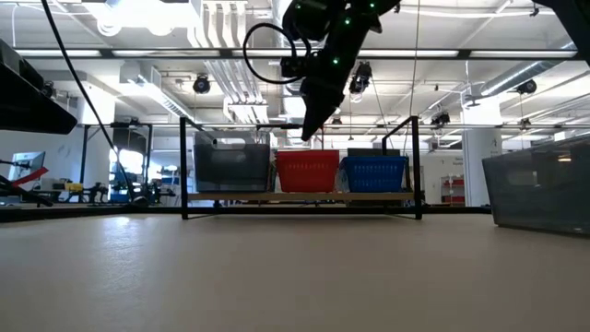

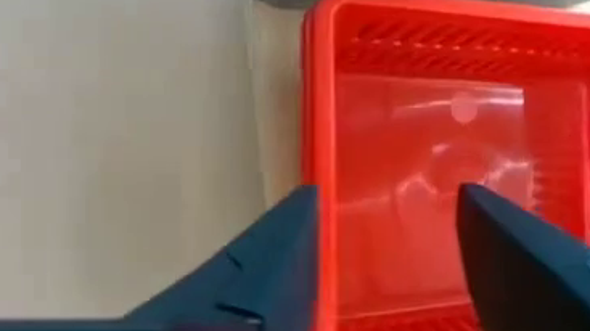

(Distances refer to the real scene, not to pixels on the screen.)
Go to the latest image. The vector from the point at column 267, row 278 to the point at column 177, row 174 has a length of 16.9 centimetres.
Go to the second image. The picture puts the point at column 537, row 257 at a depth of 7.3 centimetres.
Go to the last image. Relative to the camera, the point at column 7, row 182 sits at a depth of 21.6 centimetres.
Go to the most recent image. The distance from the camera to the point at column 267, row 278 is 6.9 centimetres.
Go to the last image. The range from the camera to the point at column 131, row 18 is 22.5 centimetres.
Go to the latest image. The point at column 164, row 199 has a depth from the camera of 23.1 centimetres.
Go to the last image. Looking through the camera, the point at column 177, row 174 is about 23.2 centimetres away.
